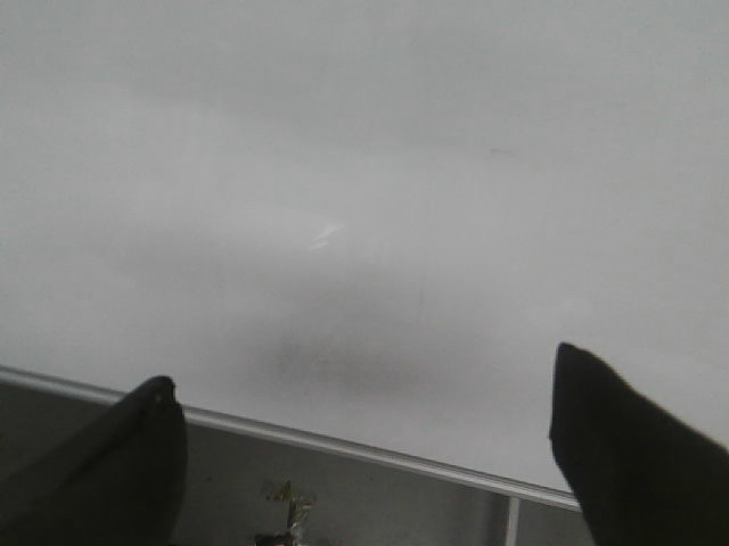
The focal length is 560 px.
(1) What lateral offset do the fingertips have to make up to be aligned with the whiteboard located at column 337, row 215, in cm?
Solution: Left: 1.7 cm
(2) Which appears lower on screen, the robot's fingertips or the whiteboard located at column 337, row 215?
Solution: The robot's fingertips
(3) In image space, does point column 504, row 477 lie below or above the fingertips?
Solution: Below
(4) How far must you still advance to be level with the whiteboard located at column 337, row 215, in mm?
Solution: 188 mm
